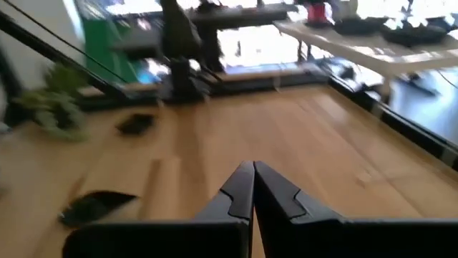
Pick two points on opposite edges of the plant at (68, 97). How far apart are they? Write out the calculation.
Real size ≈ 12.1 cm
Opposite edges: (42, 127), (84, 80)
Apparent size = √((84 − 42)² + (127 − 80)²) = 63 px
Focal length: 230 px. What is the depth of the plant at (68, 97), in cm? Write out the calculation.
Depth = focal length × real size / apparent size = 230 × 12.1 / 63 = 44.2 cm
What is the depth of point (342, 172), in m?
0.312
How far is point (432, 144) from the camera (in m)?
0.330
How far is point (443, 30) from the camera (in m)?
0.285
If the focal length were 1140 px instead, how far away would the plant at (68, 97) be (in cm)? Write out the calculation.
Depth = focal length × real size / apparent size = 1140 × 12.1 / 63 = 219.0 cm
